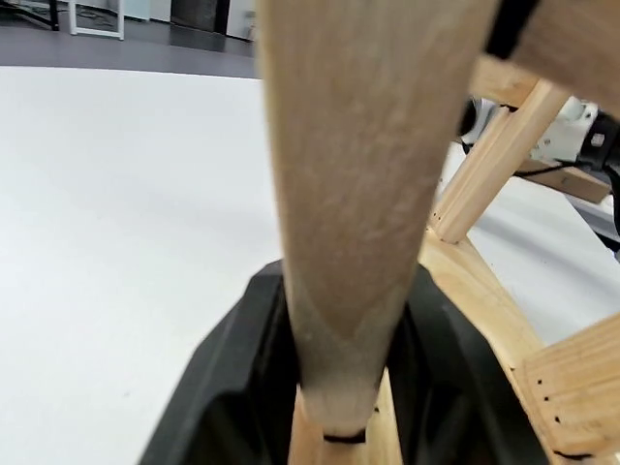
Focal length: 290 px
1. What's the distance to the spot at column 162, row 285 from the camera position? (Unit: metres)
I'd estimate 0.166 metres.
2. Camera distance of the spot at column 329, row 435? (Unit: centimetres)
Somewhere near 9.8 centimetres.
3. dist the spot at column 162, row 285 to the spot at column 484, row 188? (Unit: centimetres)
25.9 centimetres
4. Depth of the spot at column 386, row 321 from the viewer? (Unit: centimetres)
About 6.1 centimetres.
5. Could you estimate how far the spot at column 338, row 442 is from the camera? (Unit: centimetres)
10.1 centimetres, roughly.
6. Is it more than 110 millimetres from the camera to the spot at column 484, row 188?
Yes.
